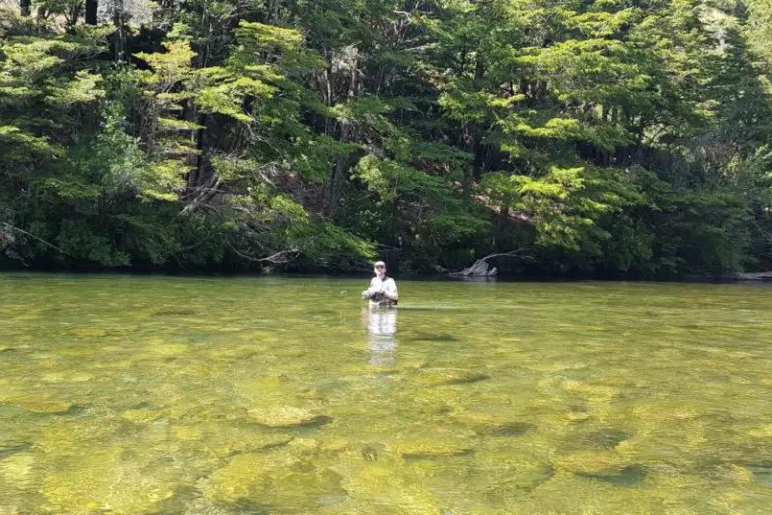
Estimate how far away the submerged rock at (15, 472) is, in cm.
415.6
